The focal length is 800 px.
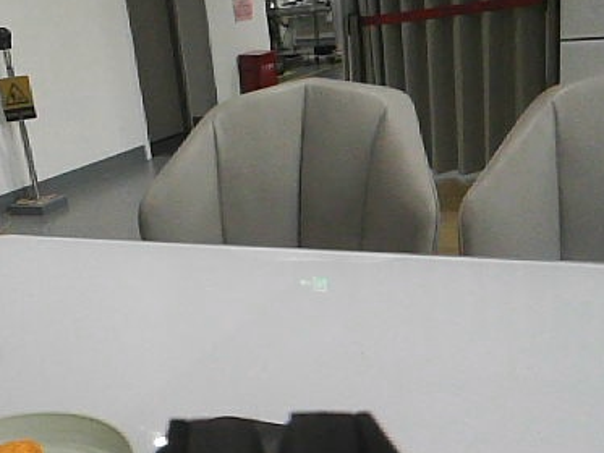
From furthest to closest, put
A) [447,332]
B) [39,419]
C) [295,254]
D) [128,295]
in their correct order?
[295,254], [128,295], [447,332], [39,419]

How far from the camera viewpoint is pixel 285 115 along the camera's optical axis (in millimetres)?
1306

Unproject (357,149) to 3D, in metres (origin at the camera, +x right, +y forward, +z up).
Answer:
(0.083, 1.231, 0.117)

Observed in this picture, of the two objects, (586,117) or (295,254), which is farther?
(586,117)

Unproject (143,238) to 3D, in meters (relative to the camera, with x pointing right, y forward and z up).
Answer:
(-0.258, 1.280, -0.020)

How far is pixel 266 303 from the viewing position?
839mm

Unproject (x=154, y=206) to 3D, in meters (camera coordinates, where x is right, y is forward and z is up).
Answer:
(-0.235, 1.262, 0.032)

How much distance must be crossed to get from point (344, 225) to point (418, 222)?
163mm

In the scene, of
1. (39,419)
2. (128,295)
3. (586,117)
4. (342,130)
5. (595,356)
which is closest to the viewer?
(39,419)

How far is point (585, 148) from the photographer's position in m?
1.12

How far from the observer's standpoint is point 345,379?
66.2 centimetres

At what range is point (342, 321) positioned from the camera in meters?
0.78

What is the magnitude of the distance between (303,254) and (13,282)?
1.198 feet

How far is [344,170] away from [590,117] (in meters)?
0.35

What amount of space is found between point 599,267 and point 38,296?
2.042ft

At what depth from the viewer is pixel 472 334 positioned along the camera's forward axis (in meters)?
0.72

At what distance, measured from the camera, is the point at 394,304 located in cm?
80.4

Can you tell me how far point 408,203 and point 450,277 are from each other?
28.0cm

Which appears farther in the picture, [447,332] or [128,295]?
[128,295]

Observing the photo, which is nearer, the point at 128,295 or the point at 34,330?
the point at 34,330

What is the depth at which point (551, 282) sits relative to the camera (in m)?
0.82

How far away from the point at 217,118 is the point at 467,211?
446mm

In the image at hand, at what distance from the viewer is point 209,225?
4.260ft
